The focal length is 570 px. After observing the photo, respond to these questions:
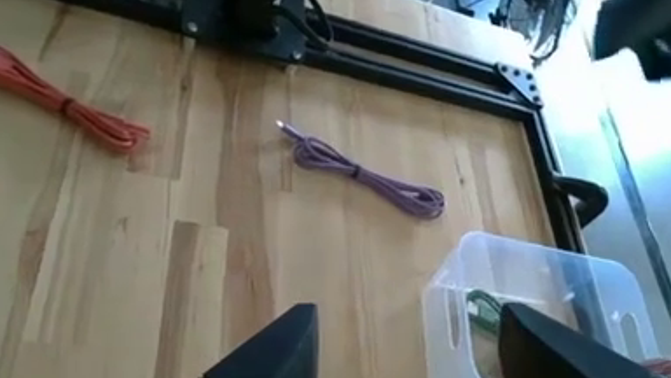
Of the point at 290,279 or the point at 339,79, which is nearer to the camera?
the point at 290,279

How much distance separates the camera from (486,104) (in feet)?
2.303

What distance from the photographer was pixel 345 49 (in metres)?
0.671

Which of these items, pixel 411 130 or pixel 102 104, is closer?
pixel 102 104

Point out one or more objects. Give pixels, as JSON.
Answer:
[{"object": "purple cable", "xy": [362, 172]}, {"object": "red cable", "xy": [56, 97]}, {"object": "clear bin", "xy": [579, 282]}]

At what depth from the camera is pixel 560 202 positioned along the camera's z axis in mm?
645

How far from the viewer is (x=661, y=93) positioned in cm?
278.3

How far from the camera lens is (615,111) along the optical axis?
8.352 feet

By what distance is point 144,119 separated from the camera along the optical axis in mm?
522

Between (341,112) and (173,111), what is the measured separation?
0.176 metres

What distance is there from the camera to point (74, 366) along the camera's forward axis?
0.386 metres

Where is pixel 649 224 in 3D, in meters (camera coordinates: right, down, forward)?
(1.235, 0.140, 2.150)

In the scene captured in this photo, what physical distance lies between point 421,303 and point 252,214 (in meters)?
0.175

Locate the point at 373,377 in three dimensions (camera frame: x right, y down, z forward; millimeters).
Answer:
(32, 156, 458)

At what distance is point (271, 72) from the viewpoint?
0.614 meters

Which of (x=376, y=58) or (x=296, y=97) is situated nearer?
(x=296, y=97)

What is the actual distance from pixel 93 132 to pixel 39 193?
2.78 inches

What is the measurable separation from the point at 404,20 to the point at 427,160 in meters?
0.225
